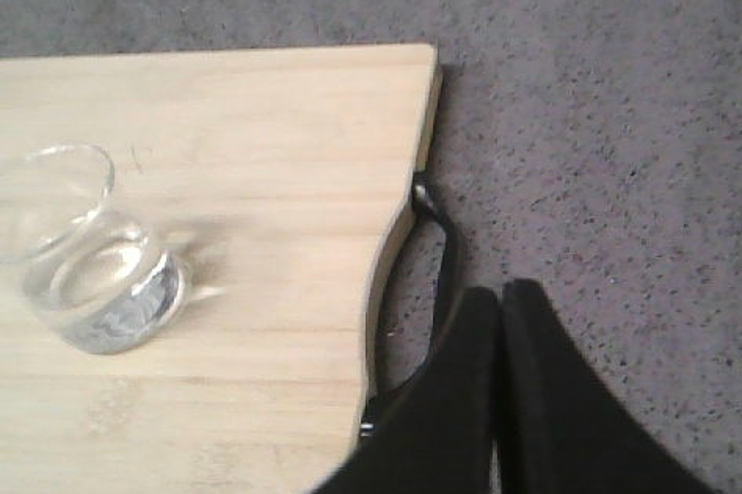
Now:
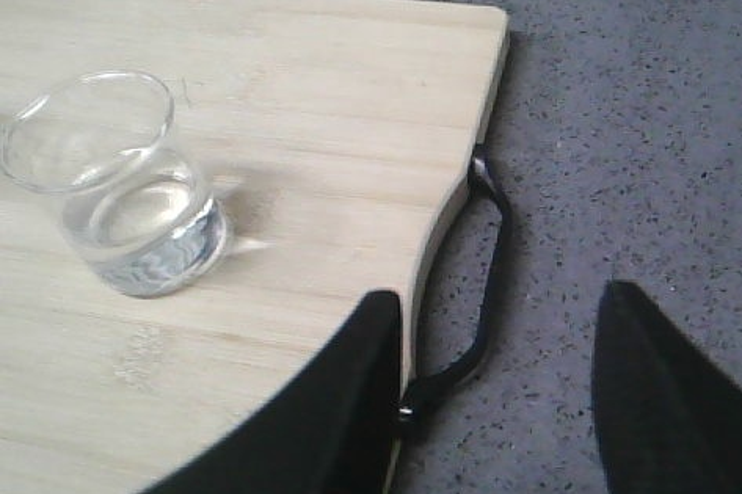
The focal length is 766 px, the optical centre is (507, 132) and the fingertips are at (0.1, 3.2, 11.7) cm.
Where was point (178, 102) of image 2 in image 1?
[125, 168]
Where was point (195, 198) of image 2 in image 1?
[147, 254]
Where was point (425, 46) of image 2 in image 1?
[361, 87]
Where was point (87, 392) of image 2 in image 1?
[62, 448]
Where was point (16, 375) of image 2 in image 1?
out of view
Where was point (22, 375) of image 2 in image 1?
[0, 440]
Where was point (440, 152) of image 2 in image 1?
[381, 183]
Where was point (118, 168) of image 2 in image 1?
[67, 234]
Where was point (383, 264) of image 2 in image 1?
[335, 293]
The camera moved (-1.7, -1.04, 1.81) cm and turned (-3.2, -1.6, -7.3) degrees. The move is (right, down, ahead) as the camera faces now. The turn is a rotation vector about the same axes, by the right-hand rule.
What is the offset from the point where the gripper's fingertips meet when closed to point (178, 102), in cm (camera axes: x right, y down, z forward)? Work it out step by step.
Match in image 1: (125, 168)
Lens distortion: small, but there's too little parallax to triangulate reliably
Depth by eye: about 31.8 cm
Right of the camera = (x - centre x) * depth / focal length = (178 - 507) * 31.8 / 766 = -13.7 cm
Down from the camera = (y - centre y) * depth / focal length = (102 - 132) * 31.8 / 766 = -1.2 cm
From the fingertips = (right, down, depth) - fingertips = (-13.7, -1.2, 31.8) - (0.1, 3.2, 11.7) = (-13.8, -4.4, 20.1) cm
Between the fingers? no
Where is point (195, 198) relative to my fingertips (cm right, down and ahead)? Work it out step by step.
Match in image 1: (147, 254)
Lens distortion: small
Corrected for the turn = (147, 254) rotated by (3.2, 1.6, 7.3) degrees = (165, 165)
Disparity in y = 165 - 198 = -33 px
Pixels from centre = 165 - 132 = 33 px
Depth = (focal length * move down - pixels from centre * move ahead) / disparity = (766 * (-1.04) - 33 * 1.81) / (-33) = (-796.64 - 59.73) / (-33) = -856.37 / (-33) = 26.0 cm
Right of the camera = (x - centre x) * depth / focal length = (195 - 507) * 26.0 / 766 = -10.6 cm
Down from the camera = (y - centre y) * depth / focal length = (198 - 132) * 26.0 / 766 = 2.2 cm
From the fingertips = (right, down, depth) - fingertips = (-10.6, 2.2, 26.0) - (0.1, 3.2, 11.7) = (-10.7, -1.0, 14.3) cm
Between the fingers? no
